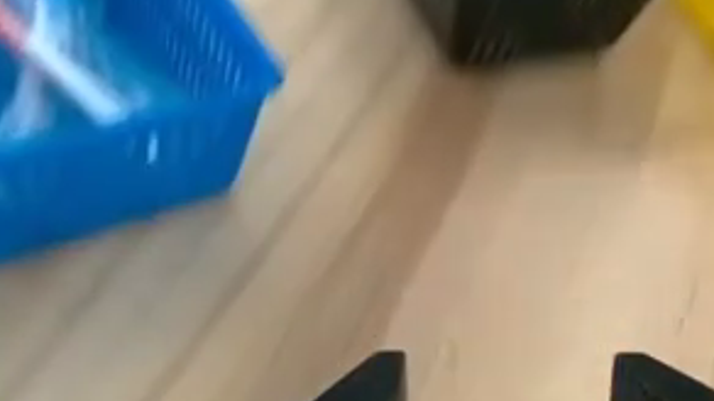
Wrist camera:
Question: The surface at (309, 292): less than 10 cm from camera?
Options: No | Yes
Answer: No

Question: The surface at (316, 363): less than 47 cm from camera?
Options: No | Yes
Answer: Yes

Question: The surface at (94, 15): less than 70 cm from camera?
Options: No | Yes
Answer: Yes

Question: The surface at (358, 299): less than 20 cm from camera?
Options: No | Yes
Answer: No

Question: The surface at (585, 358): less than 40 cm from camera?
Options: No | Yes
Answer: Yes

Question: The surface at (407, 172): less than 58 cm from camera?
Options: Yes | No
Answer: Yes

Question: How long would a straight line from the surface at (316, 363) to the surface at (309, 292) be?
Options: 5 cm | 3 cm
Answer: 3 cm

